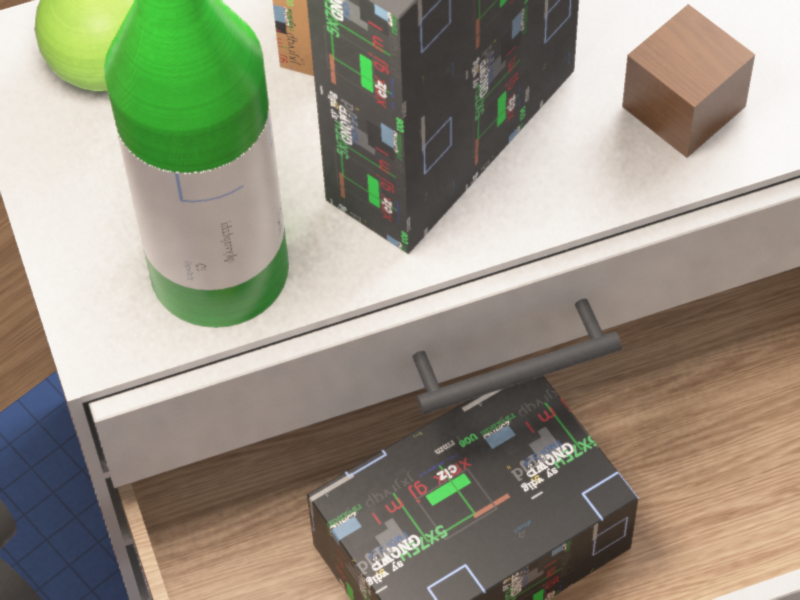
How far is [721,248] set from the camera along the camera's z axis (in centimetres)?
131.1

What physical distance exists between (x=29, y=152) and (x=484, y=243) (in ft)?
0.860

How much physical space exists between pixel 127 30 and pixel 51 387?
0.726m

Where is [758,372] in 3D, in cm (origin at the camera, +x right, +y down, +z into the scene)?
(22.0, 4.5, 143.1)

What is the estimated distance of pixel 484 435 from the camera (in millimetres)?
1335

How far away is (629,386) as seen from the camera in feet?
4.685

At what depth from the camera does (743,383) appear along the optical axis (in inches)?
56.19

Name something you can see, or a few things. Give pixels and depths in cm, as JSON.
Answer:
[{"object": "box", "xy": [477, 506], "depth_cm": 131.2}]

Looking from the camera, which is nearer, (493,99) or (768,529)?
(493,99)

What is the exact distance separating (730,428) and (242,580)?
308 millimetres

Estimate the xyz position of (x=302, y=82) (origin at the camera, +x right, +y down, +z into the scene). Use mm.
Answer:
(-56, -124, 1328)

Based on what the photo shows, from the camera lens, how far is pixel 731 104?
1.293 metres

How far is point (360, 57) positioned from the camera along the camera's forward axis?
113.8 cm

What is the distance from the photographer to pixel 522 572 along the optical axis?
4.254ft

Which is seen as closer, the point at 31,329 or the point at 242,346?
the point at 242,346

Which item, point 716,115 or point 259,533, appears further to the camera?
point 259,533

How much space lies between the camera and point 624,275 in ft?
4.260

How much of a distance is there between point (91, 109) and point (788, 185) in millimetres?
395
